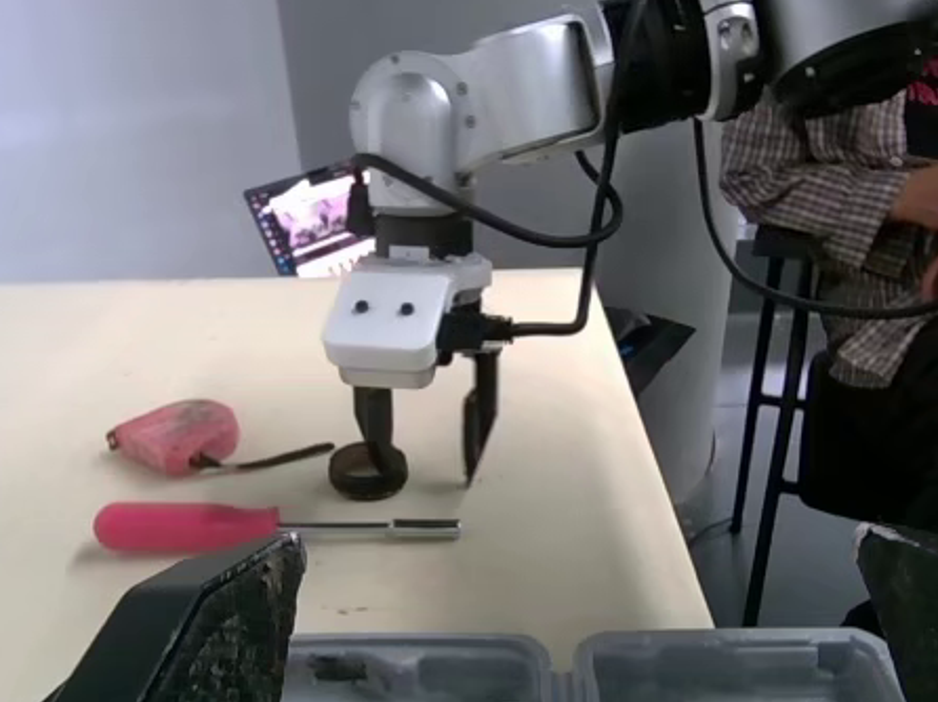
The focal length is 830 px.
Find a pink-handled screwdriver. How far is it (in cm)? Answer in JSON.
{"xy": [127, 526], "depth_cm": 39.4}
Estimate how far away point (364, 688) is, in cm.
30.3
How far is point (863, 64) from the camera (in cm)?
31.4
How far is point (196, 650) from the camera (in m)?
0.07
